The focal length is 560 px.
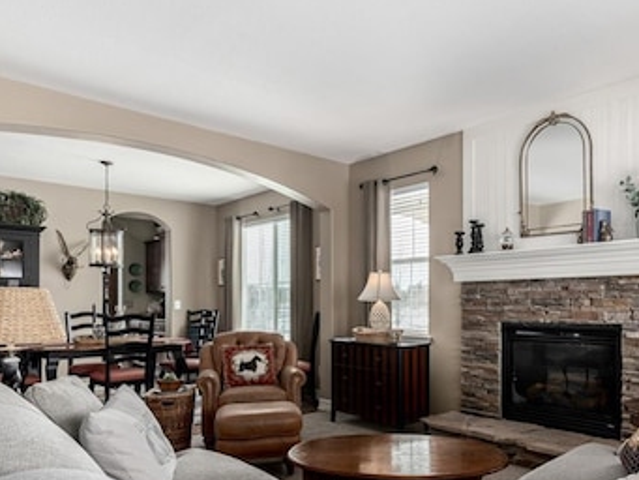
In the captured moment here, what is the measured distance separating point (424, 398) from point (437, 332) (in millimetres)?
614

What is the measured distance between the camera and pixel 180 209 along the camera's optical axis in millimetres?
8717

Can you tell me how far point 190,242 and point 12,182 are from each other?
7.55ft

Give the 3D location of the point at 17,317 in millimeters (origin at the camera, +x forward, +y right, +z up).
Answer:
(2248, -1100, -302)

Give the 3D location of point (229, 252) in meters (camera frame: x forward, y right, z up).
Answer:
(8.49, -1.26, -0.21)

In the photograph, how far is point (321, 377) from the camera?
604 cm

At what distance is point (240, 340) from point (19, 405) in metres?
2.99

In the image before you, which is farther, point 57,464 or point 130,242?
point 130,242

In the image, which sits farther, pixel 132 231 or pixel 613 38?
pixel 132 231

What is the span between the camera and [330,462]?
2650 millimetres

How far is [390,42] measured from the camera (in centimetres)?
345

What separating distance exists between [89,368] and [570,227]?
4.34 metres

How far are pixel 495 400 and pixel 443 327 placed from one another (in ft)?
2.85

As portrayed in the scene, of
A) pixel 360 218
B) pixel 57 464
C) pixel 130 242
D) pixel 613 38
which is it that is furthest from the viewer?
pixel 130 242

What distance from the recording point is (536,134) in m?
4.33

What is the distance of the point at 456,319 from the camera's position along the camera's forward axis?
4881 millimetres

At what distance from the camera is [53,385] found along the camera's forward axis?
7.32 ft

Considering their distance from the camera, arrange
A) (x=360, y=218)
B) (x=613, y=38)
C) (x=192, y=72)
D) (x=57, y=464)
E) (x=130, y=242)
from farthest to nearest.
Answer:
(x=130, y=242) > (x=360, y=218) > (x=192, y=72) > (x=613, y=38) > (x=57, y=464)

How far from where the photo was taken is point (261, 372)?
450 cm

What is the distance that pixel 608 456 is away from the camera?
2.37 m

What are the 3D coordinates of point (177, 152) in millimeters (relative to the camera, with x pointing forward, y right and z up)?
(5076, -1163, 710)

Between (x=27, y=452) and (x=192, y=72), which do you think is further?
(x=192, y=72)

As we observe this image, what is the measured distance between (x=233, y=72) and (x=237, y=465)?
2.60m
